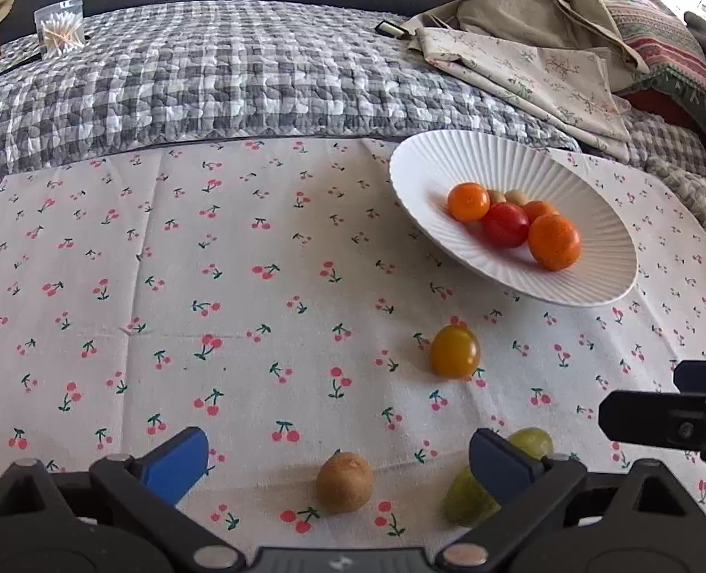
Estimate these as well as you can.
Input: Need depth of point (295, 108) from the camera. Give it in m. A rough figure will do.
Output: 0.39
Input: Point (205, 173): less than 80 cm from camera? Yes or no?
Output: Yes.
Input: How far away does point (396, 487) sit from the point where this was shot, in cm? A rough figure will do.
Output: 19
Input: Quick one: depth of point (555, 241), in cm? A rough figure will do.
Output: 28
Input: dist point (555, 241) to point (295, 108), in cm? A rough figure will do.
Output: 27
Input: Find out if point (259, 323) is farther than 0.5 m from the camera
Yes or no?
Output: No.
